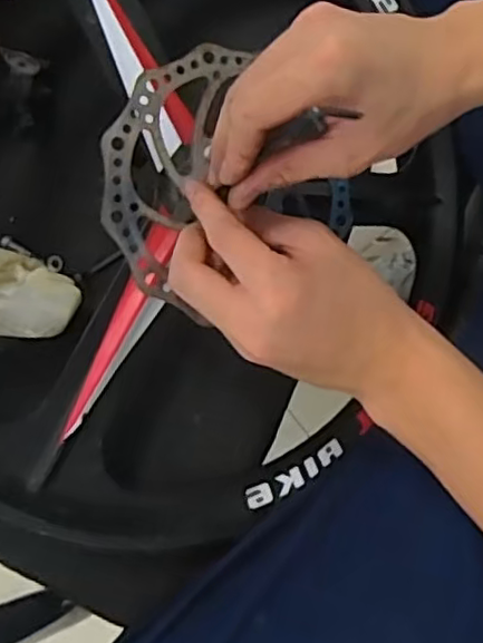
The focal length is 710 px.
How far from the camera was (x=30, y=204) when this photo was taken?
510mm

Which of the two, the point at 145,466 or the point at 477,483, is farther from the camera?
the point at 145,466

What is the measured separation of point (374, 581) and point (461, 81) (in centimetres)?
27.6

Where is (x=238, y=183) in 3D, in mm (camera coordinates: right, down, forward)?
(-1, -66, 330)

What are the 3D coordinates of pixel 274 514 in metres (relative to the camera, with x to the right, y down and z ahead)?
(0.022, 0.116, 0.462)

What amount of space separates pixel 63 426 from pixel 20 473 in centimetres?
3.4

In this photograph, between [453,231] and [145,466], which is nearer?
[145,466]

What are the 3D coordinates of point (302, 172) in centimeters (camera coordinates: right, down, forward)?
(2.9, -7.1, 32.8)

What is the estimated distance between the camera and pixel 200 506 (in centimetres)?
45.4

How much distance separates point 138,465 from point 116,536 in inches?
1.90

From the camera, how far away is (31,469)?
1.328ft

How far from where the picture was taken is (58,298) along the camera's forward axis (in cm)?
44.2

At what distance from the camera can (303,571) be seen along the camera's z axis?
429mm

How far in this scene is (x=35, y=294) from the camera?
1.427 ft

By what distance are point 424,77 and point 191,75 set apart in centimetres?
13.3

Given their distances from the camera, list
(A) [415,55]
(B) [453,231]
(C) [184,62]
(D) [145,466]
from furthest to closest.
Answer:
(B) [453,231], (D) [145,466], (C) [184,62], (A) [415,55]

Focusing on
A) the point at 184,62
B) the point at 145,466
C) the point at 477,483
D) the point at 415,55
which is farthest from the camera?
the point at 145,466

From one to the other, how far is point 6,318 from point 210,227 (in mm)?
146

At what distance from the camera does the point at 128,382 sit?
47.1 cm

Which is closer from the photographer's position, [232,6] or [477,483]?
[477,483]

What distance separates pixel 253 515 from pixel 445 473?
155 millimetres

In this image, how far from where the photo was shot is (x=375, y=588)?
41.6 cm

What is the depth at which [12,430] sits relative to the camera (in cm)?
40.4
